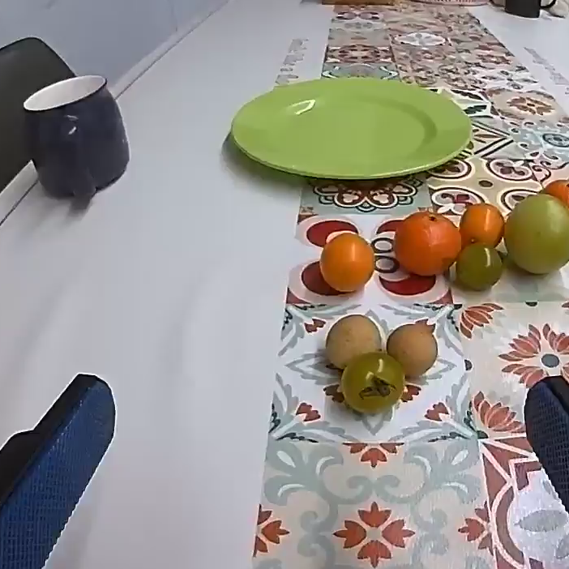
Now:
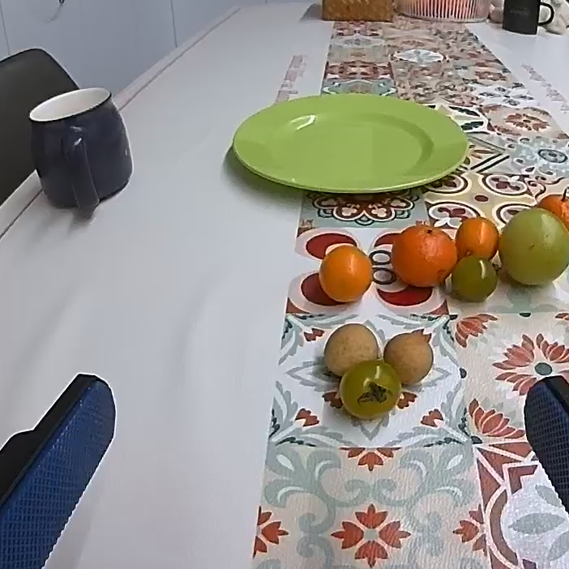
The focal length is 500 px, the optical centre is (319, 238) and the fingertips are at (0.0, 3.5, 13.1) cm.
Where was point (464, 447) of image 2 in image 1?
[470, 441]
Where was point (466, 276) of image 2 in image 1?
[471, 264]
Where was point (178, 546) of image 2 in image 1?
[174, 547]
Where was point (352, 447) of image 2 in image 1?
[354, 443]
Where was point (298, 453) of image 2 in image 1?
[299, 449]
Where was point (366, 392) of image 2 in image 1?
[368, 386]
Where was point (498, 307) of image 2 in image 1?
[504, 296]
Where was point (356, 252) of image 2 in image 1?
[357, 240]
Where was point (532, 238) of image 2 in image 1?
[538, 225]
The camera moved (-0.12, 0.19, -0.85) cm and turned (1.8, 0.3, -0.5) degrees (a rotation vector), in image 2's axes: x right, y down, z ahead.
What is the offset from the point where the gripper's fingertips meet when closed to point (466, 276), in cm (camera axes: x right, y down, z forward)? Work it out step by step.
In image 1: (471, 264)
Lens distortion: small
Without the rotation = (471, 264) rotated by (-1.8, -0.3, 0.5) degrees = (468, 281)
Disparity in y = 281 - 276 = 5 px, too small to triangulate
Depth by eye ~ 29.3 cm
Right of the camera ~ 8.9 cm
Down from the camera ~ 2.3 cm
Offset = (right, down, depth) - fingertips = (8.9, 2.3, 29.3) - (0.0, 3.5, 13.1) = (8.9, -1.2, 16.2) cm
Between the fingers? no
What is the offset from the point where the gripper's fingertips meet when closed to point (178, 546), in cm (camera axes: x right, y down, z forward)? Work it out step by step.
In image 1: (174, 547)
Lens distortion: noticeable, but triangulation still works here
Without the rotation = (174, 547) rotated by (-1.8, -0.3, 0.5) degrees = (165, 568)
Disparity in y = 568 - 546 = 22 px
Pixels from centre = 568 - 238 = 330 px
Depth = (focal length * move down - pixels from centre * move ahead) / disparity = (500 * 0.19 - 330 * (-0.85)) / 22 = (95 - (-280.5)) / 22 = 375.5 / 22 = 17.1 cm
Right of the camera ~ -5.8 cm
Down from the camera ~ 12.7 cm
Offset = (right, down, depth) - fingertips = (-5.8, 12.7, 17.1) - (0.0, 3.5, 13.1) = (-5.8, 9.2, 4.0) cm
Between the fingers? no
